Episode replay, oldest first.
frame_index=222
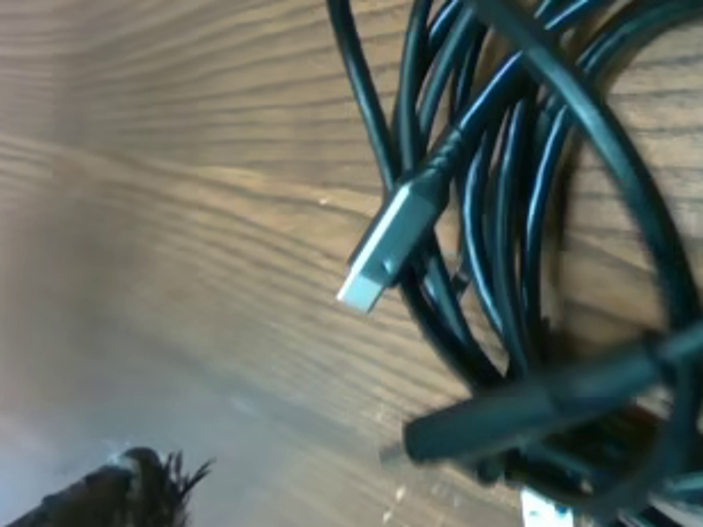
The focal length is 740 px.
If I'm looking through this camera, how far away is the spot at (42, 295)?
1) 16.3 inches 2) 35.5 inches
1
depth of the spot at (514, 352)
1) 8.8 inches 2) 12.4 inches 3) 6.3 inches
3
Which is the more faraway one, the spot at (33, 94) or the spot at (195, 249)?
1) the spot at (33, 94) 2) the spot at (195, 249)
1
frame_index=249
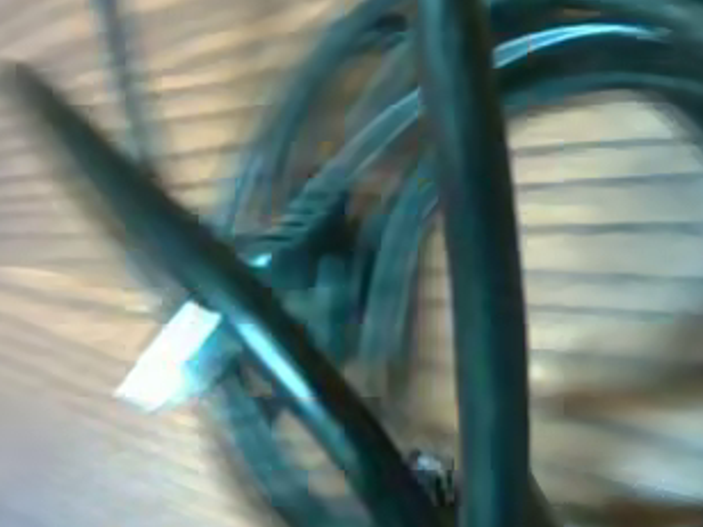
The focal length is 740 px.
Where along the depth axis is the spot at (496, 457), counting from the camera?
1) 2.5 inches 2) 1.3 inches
1
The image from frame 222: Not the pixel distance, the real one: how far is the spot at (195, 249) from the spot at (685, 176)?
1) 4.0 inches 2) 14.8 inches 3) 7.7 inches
3
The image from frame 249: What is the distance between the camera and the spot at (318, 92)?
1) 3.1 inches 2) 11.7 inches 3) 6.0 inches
3
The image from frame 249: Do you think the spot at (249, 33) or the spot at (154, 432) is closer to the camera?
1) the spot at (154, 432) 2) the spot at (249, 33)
2
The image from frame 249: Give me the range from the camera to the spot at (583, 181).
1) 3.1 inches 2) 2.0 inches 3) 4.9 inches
3
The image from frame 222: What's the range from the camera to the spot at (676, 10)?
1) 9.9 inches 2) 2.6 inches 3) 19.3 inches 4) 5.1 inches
4
